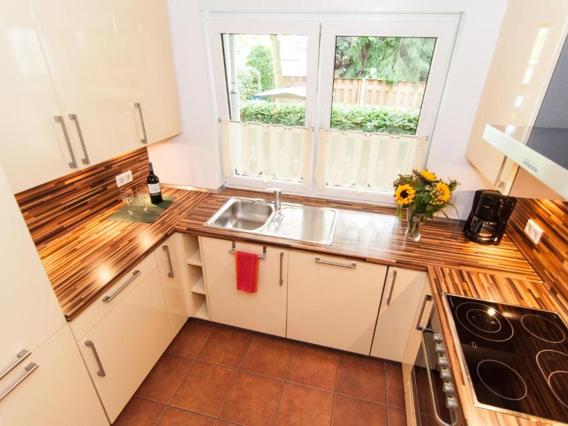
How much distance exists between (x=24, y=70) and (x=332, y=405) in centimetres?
224

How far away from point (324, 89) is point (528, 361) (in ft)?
5.84

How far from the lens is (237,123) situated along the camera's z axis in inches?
90.4

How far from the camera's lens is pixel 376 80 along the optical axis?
1917mm

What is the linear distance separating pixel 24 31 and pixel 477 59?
2.16 metres

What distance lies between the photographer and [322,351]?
2163mm

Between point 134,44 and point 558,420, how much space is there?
2446 millimetres

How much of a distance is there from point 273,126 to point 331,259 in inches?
41.9

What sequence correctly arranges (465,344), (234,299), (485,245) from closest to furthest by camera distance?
(465,344) → (485,245) → (234,299)

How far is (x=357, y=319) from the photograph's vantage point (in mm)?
1904

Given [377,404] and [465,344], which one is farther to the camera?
[377,404]

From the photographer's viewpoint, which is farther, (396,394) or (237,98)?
(237,98)

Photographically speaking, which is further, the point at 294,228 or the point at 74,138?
the point at 294,228

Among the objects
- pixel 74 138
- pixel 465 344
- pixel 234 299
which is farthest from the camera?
pixel 234 299

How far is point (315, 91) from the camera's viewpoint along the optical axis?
205 cm

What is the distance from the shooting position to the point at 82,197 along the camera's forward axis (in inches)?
76.5

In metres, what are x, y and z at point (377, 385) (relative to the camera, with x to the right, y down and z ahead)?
(0.61, 1.11, 1.93)

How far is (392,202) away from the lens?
2.24m

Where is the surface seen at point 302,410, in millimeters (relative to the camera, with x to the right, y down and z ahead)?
(111, 1176, 1810)

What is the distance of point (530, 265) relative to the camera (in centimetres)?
160

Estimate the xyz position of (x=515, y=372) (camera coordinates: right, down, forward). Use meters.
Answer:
(0.82, 0.57, 1.05)

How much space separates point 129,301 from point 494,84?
7.31ft

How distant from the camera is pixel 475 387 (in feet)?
3.28
